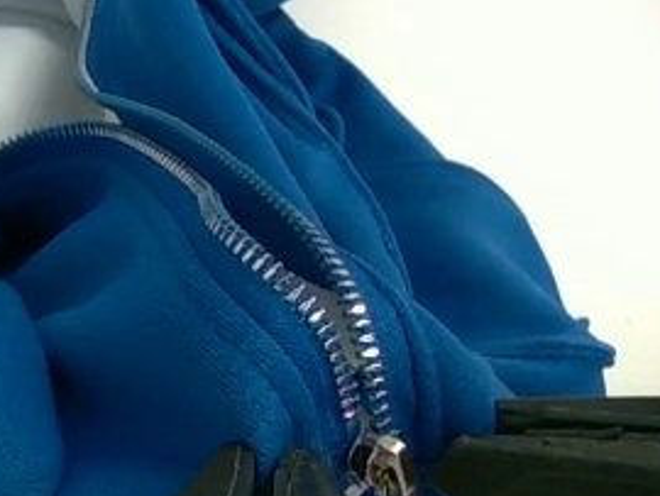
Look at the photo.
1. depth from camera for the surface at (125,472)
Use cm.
16 centimeters
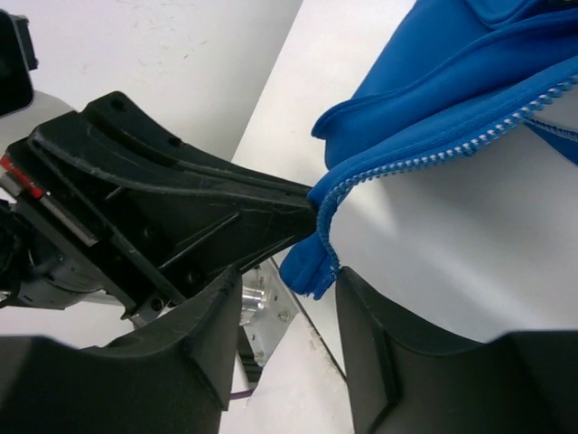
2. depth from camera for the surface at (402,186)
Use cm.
30 centimeters
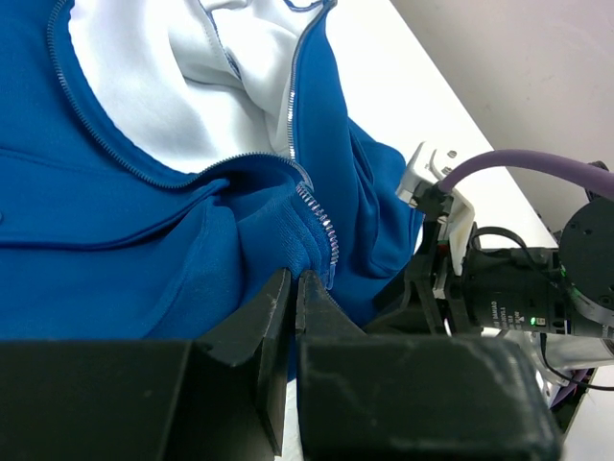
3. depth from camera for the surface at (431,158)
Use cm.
22 centimeters
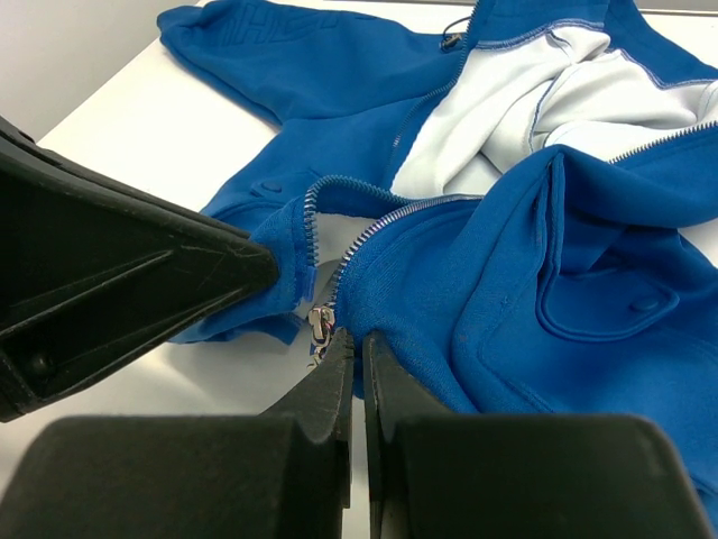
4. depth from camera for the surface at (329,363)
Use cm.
11 centimeters
